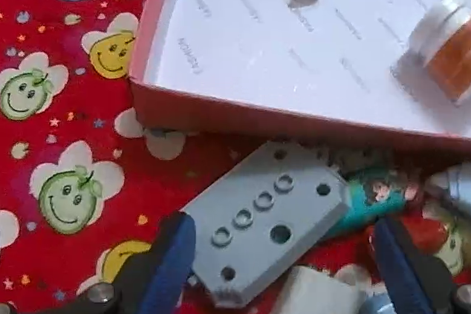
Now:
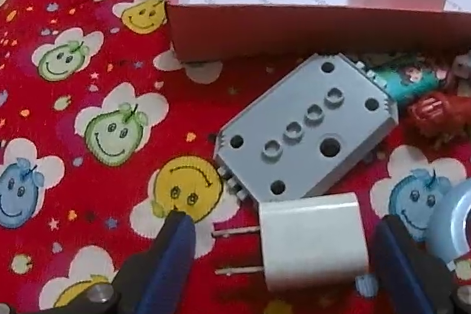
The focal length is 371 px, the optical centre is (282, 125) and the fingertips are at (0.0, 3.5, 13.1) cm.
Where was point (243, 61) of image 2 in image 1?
[207, 138]
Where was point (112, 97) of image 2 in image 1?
[69, 155]
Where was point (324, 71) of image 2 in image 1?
[277, 158]
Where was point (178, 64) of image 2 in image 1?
[139, 129]
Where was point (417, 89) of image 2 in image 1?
[380, 209]
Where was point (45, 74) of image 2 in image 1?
[5, 108]
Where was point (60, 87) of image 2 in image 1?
[19, 129]
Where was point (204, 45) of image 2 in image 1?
[168, 123]
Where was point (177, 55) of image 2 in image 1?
[139, 120]
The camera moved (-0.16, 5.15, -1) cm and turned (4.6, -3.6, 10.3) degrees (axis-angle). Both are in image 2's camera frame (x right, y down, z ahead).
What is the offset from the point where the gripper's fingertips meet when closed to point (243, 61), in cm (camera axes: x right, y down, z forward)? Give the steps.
Same point in image 1: (207, 138)
Lens distortion: small
With the camera's turn undone = (207, 138) rotated by (-4.6, 3.6, -10.3) degrees = (237, 179)
Disparity in y = 179 - 61 = 118 px
Pixels from centre = 179 - 125 = 54 px
Depth = (focal length · move down - pixels from centre · move ahead) / disparity = (371 · 5.15 - 54 · (-1)) / 118 = (1910.65 - (-54)) / 118 = 1964.65 / 118 = 16.6 cm
Right of the camera = (x - centre x) · depth / focal length = (243 - 282) · 16.6 / 371 = -1.7 cm
Down from the camera = (y - centre y) · depth / focal length = (61 - 125) · 16.6 / 371 = -2.9 cm
Offset = (right, down, depth) - fingertips = (-1.7, -2.9, 16.6) - (0.0, 3.5, 13.1) = (-1.7, -6.4, 3.5) cm
Between the fingers? no
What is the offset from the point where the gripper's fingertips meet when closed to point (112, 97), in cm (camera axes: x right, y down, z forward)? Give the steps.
Same point in image 1: (69, 155)
Lens distortion: too large to triangulate
Depth ≈ 15.1 cm
Right of the camera ≈ -7.5 cm
Down from the camera ≈ -1.2 cm
Offset = (right, down, depth) - fingertips = (-7.5, -1.2, 15.1) - (0.0, 3.5, 13.1) = (-7.5, -4.7, 2.0) cm
Between the fingers? no
